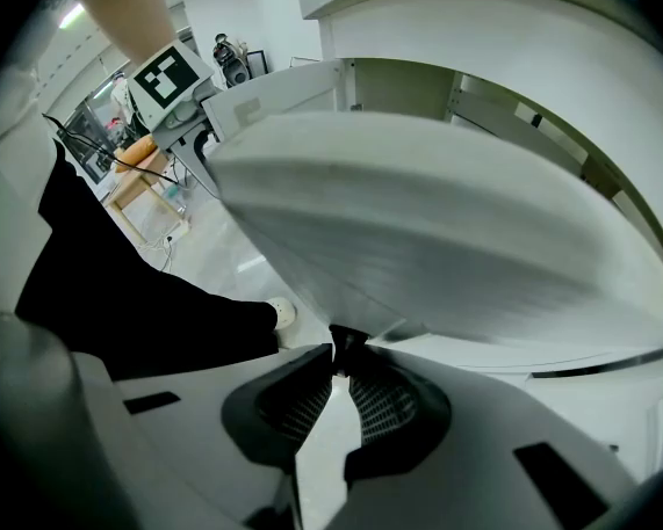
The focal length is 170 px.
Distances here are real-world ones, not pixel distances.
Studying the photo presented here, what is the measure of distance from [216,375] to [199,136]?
25.3cm

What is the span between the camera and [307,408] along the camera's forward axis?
3.25 inches

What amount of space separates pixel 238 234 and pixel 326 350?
1014 mm

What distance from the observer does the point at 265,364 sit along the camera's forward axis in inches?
3.15

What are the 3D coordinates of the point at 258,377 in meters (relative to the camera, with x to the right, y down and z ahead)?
(-0.032, 0.049, 0.066)

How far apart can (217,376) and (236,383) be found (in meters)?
0.010

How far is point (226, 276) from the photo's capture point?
2.650ft

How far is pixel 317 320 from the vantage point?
2.181ft

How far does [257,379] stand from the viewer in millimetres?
64

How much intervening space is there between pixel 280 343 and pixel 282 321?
90 millimetres

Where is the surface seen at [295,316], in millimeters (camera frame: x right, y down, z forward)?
(-143, 203, 678)

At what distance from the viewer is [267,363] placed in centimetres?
8.1

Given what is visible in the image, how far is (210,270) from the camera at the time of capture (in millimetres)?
839

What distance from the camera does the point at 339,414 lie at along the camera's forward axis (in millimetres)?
477

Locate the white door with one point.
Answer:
(439, 226)
